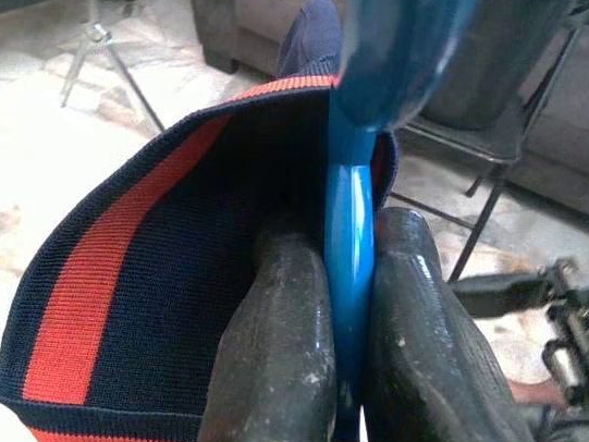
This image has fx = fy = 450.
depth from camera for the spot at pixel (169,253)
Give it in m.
Its depth is about 0.10 m.
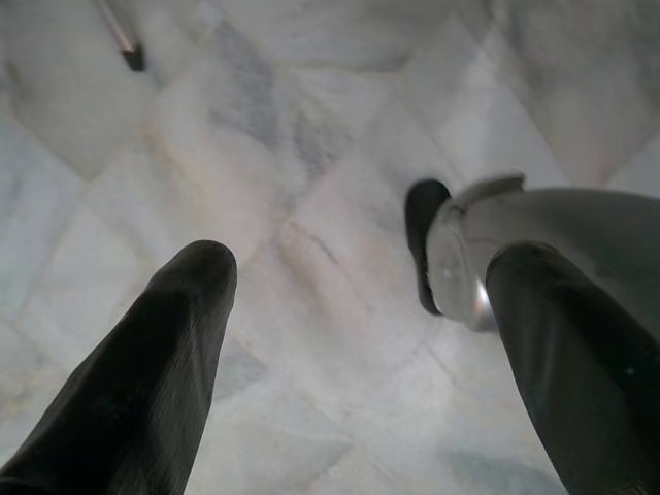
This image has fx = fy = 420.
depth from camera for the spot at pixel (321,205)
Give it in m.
Its depth is about 0.62 m.
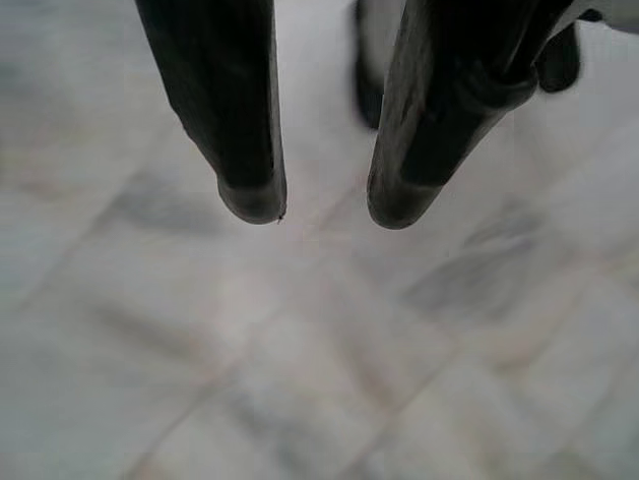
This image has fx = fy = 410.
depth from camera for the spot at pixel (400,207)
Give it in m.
Its depth is about 0.09 m.
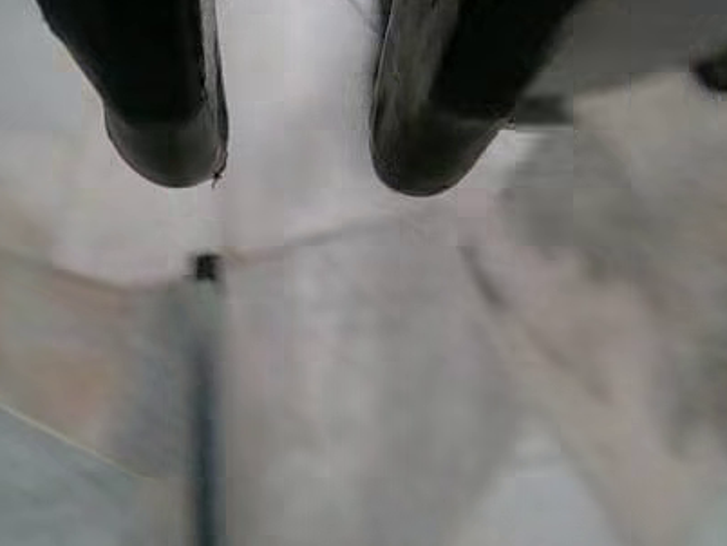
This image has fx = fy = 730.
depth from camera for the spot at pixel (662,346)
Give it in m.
Its depth is about 0.71 m.
